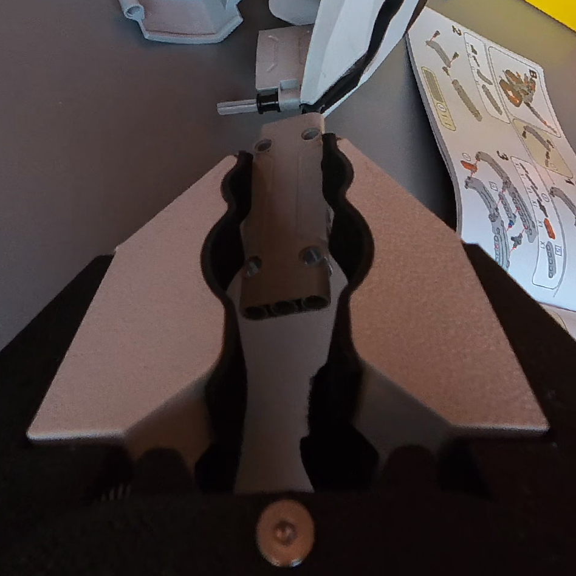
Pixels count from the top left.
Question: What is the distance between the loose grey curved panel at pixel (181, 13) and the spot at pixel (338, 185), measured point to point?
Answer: Estimated: 0.119 m.

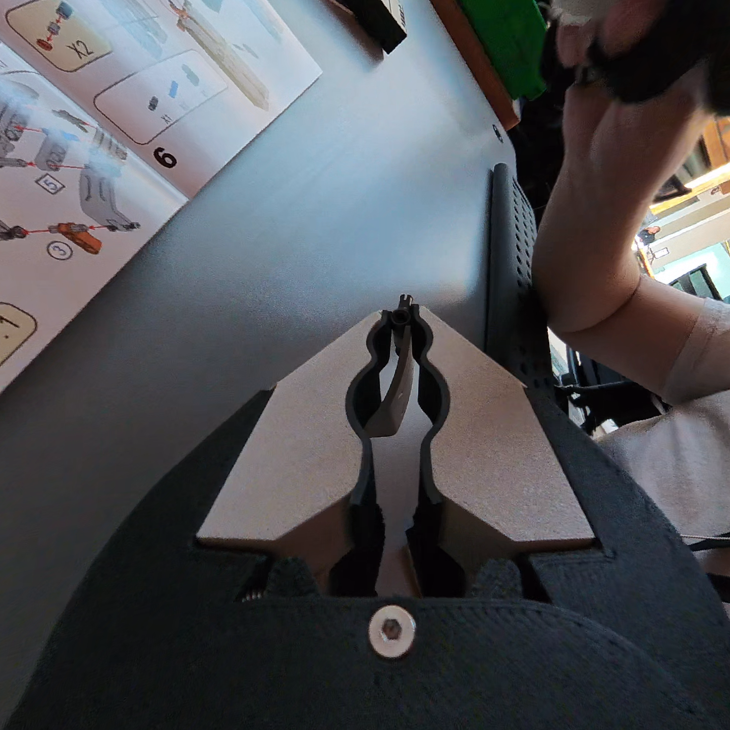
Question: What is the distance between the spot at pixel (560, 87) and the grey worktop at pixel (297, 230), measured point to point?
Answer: Estimated: 0.153 m.

